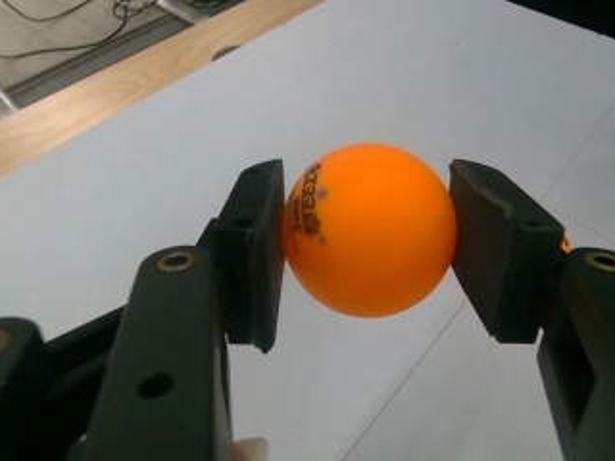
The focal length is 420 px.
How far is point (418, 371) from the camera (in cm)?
21.5
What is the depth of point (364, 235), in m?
0.089
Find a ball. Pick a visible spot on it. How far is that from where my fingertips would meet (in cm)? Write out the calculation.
Where the fingertips would meet: at (358, 212), depth ≈ 10.8 cm
Ball: at (369, 231), depth ≈ 8.9 cm
Forward = object depth - fingertip depth = 8.9 - 10.8 = -1.9 cm
Right of the fingertips ≈ 0.2 cm
Down from the fingertips ≈ 0.5 cm
Distance = √(forward² + right² + down²) = √((-1.9)² + 0.2² + 0.5²) = 2.0 cm
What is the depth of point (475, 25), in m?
0.425
